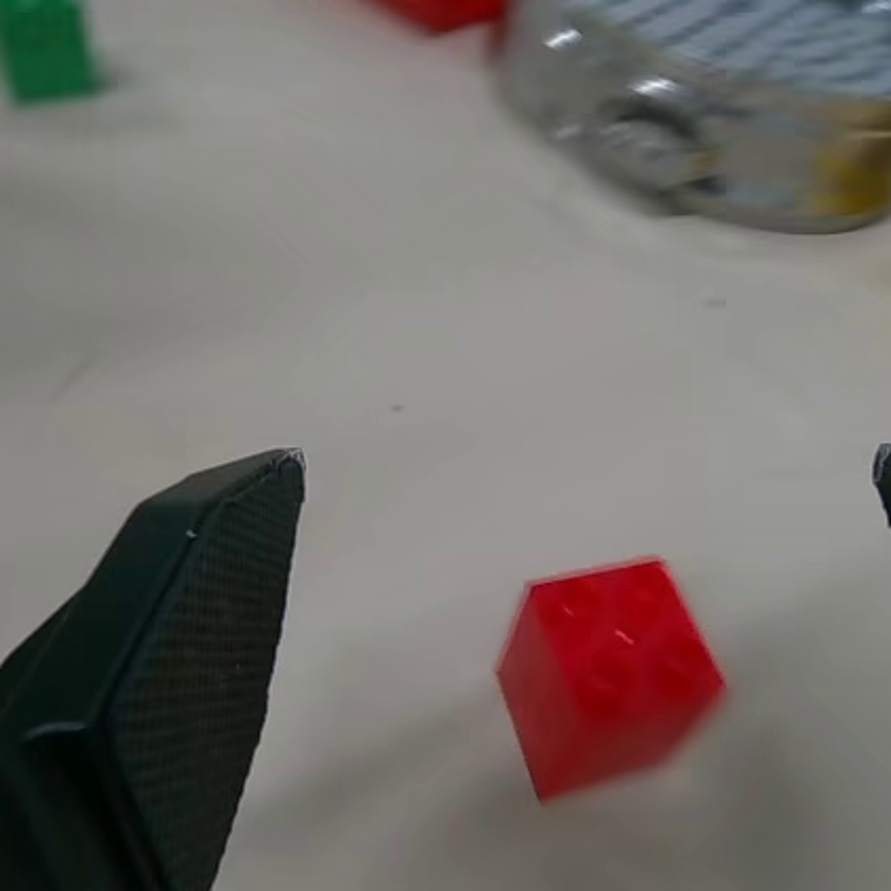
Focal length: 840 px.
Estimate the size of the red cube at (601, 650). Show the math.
Real span ≈ 4.0 cm
Edge pixels: (575, 572), (640, 769)
Span in the image = √((640 - 575)² + (769 - 572)²) = 207 px
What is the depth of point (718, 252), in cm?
31.6
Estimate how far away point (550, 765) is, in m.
0.148
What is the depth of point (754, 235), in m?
0.330
